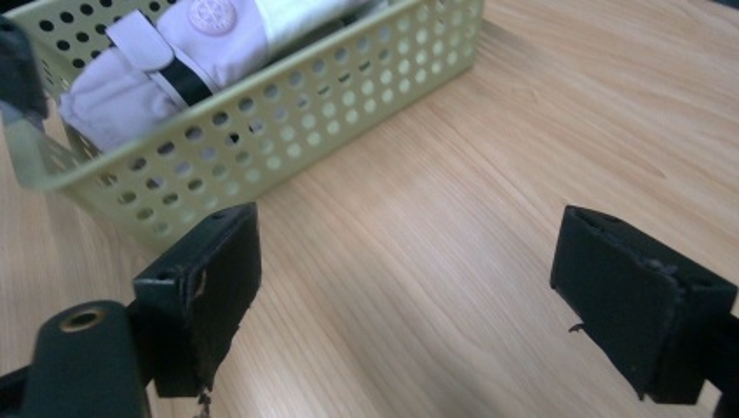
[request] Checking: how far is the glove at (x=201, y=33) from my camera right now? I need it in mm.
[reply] Roughly 249 mm.
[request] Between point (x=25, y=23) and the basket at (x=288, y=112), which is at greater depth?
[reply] Point (x=25, y=23) sits farther back.
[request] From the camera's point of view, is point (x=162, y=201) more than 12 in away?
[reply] No.
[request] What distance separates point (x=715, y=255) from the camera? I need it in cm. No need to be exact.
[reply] That's 19 cm.
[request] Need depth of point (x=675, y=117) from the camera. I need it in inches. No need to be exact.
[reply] I'd say 10 in.
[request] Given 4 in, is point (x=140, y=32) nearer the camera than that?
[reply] No.
